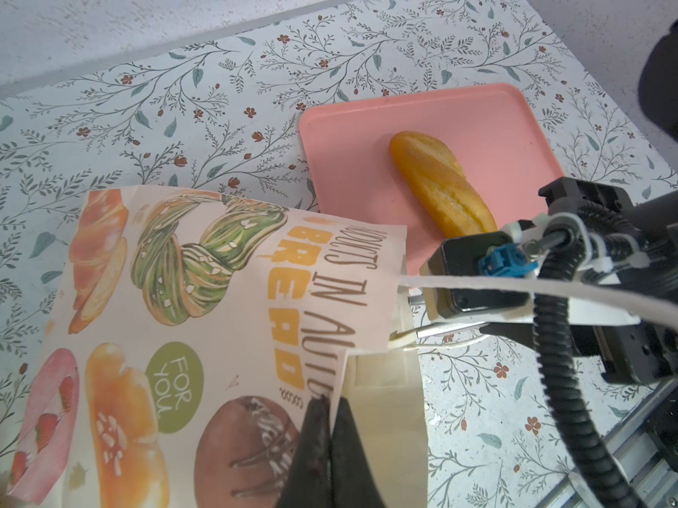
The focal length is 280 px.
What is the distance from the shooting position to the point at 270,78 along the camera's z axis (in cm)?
42.7

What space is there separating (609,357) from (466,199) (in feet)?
0.77

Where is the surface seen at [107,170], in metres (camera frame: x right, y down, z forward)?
(-0.291, -0.098, 0.347)

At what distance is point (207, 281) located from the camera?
5.91 inches

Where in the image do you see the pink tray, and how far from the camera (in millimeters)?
(495, 127), 465 millimeters

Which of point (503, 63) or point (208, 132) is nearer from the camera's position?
point (208, 132)

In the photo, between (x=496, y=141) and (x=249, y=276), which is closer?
(x=249, y=276)

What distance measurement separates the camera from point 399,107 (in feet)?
1.46

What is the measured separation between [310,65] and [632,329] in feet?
1.55

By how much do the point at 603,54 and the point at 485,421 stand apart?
687mm

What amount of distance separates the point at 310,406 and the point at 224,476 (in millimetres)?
58

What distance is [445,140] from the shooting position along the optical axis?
44.1 centimetres

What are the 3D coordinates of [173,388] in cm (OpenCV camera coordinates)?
(-7.9, 6.1, 13.5)

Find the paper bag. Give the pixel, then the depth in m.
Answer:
(191, 308), 0.148 m

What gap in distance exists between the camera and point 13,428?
0.26 meters

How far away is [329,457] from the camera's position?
0.07 meters

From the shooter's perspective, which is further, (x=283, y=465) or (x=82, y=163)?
(x=82, y=163)

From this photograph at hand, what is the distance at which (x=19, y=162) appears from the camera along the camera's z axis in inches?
13.08

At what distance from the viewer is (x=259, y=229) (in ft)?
0.50
